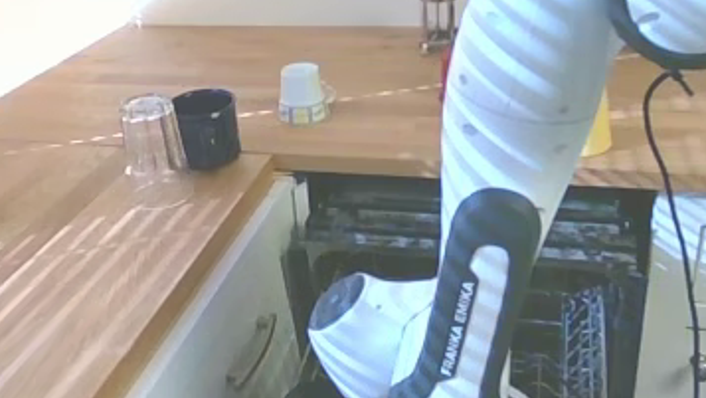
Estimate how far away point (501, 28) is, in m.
0.56
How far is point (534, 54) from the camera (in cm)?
55.2
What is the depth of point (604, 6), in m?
0.55
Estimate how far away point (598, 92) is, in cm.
58.0
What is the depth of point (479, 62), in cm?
58.2
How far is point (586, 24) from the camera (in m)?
0.54
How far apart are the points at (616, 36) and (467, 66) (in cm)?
10.8
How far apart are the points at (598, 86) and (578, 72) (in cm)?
2.9
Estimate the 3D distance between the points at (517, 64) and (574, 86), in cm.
4.4
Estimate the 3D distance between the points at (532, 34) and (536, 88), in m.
0.04
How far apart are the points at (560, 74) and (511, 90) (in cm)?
3.6
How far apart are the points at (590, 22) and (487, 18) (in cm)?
7.2
